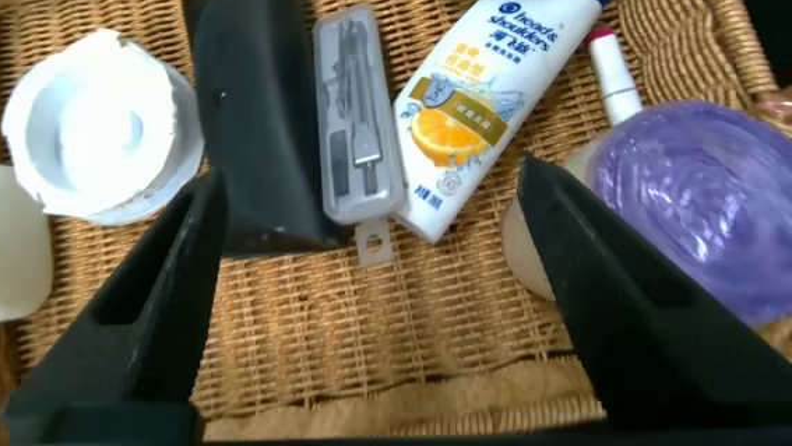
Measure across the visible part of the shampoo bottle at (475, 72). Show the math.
Real size ≈ 5.7 cm
Edge pixels: (437, 45), (530, 112)
Size in pixels = √((530 - 437)² + (112 - 45)²) = 115 px
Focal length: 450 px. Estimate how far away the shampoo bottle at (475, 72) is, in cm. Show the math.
Distance from the camera = focal length · real size / size in pixels = 450 · 5.7 / 115 = 22.3 cm
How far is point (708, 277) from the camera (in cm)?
12.0
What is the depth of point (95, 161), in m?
0.253
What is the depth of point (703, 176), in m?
0.123
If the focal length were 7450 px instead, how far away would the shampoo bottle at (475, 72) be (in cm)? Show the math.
Distance from the camera = focal length · real size / size in pixels = 7450 · 5.7 / 115 = 369.3 cm
